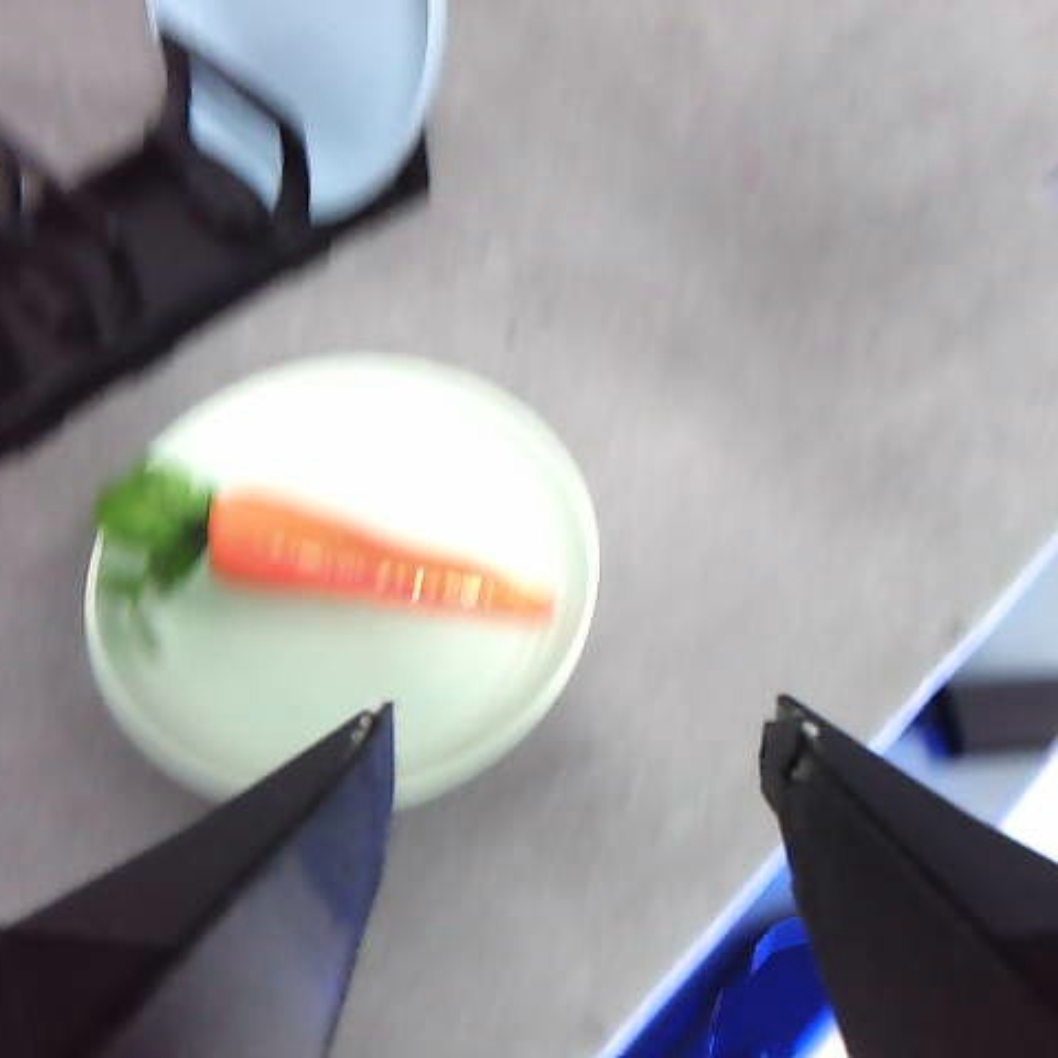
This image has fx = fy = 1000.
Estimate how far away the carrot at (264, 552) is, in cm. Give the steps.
Actual size ≈ 17.7 cm
Opposite edges: (98, 511), (536, 621)
Size in the image = sqrt((536 - 98)^2 + (621 - 511)^2) = 452 px
Depth = focal length * actual size / size in the image = 1000 * 17.7 / 452 = 39.2 cm
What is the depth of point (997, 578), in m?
0.440
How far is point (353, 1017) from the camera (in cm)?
34.6
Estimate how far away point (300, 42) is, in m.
0.484
